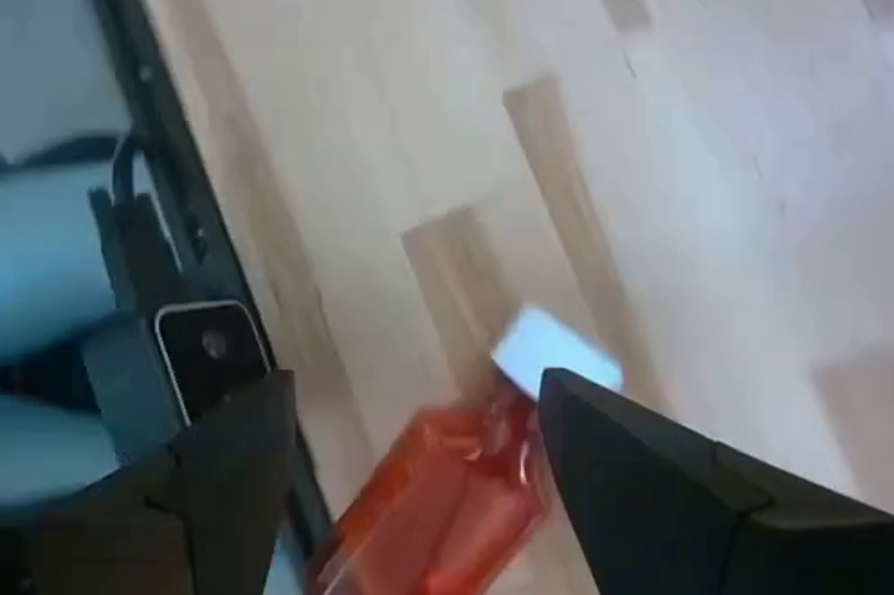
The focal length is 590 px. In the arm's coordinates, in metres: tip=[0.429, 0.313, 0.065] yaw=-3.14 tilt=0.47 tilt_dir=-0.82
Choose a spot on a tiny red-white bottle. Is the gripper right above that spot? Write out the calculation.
Tiny red-white bottle: at (455, 485)
Spot straight below the gripper: (476, 345)
Offset right in the picture ≈ -0.004 m
Offset up in the picture ≈ -0.040 m
Picture right, in the arm's axes = (cos(yaw), sin(yaw)) = (cos(-3.14), sin(-3.14)) = (-1.000, -0.002)
Picture up, in the arm's axes = (-sin(yaw), cos(yaw)) = (0.002, -1.000)
Move = offset right × picture right + offset up × picture up = -0.004 × (-1.000, -0.002) + (-0.040) × (0.002, -1.000) = (0.004, 0.040) m
Goal = tip + move = (0.429, 0.313) + (0.004, 0.040) = (0.433, 0.353) m
Length of the move = √(0.004² + 0.040²) = 0.040 m
Lined up (within 0.02 m)? 0.040 ≥ 0.02, so no
